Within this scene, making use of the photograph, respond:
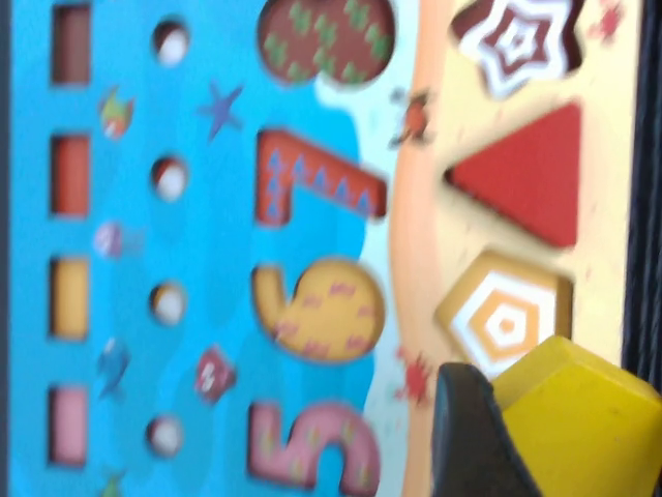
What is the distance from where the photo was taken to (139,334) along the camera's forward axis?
19.0cm

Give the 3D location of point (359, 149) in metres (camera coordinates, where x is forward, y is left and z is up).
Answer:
(0.175, -0.007, 0.029)

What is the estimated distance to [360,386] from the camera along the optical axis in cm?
17.7

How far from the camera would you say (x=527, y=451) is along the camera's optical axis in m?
0.120

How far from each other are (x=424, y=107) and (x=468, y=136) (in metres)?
0.014

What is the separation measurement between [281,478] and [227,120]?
0.343ft

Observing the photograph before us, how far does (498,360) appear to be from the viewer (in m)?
0.168

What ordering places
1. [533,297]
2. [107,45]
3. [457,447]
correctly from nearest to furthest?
[457,447], [533,297], [107,45]

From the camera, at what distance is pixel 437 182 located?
17.0 cm

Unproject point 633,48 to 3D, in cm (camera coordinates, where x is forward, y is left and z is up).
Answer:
(16.1, -7.6, 5.2)

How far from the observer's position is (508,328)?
16.7cm

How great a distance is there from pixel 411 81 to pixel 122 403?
127 mm

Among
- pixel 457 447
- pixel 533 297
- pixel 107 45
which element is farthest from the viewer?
pixel 107 45

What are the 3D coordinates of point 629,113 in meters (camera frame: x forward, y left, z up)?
(0.161, -0.075, 0.036)

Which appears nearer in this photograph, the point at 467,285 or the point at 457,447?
the point at 457,447

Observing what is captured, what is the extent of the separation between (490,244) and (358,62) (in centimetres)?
6.2

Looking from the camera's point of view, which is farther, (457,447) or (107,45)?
(107,45)

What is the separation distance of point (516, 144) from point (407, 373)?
6.8cm

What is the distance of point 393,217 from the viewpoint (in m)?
0.173

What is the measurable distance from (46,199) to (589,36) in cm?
16.2

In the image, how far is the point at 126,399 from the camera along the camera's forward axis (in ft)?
0.627

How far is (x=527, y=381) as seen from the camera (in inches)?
4.81
